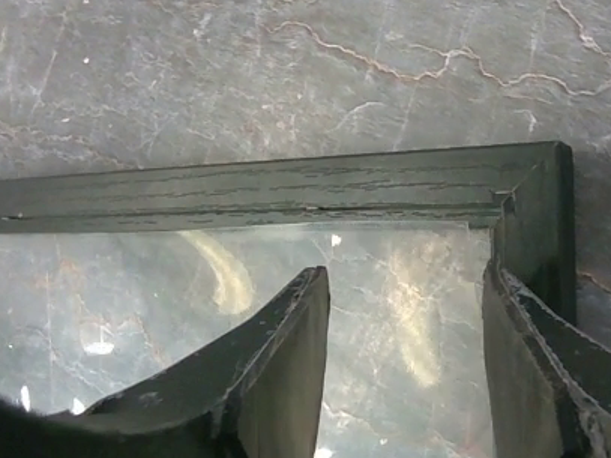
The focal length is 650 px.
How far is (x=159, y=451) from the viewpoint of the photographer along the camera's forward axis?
0.053 m

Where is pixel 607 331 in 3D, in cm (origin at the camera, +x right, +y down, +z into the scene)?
(7.8, 2.7, 15.9)

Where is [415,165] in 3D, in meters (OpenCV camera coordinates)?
(0.029, -0.017, 0.169)

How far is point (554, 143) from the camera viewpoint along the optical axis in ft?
0.522

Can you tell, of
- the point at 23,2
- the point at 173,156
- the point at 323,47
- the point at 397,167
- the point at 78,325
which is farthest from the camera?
the point at 23,2

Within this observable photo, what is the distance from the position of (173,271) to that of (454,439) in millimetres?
124

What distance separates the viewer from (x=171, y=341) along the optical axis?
0.835 feet

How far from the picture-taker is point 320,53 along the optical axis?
21.7 centimetres

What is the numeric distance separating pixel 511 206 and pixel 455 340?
5.4 centimetres

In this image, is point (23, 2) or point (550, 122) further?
point (23, 2)

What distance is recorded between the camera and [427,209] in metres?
0.156

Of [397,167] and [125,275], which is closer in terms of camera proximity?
[397,167]

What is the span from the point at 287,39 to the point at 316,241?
7.0 cm

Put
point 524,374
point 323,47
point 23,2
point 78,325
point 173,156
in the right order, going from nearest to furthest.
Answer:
1. point 524,374
2. point 323,47
3. point 173,156
4. point 78,325
5. point 23,2

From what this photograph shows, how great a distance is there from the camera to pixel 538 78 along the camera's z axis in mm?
172

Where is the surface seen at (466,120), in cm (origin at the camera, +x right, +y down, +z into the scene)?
(4.7, -3.2, 18.5)

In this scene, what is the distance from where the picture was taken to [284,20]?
0.743 feet

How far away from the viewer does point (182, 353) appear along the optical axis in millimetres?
251

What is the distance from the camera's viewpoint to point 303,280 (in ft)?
0.443

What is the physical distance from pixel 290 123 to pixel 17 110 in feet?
0.522

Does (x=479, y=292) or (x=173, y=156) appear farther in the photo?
(x=173, y=156)

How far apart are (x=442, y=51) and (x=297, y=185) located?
59 mm

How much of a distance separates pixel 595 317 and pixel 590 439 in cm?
12.0
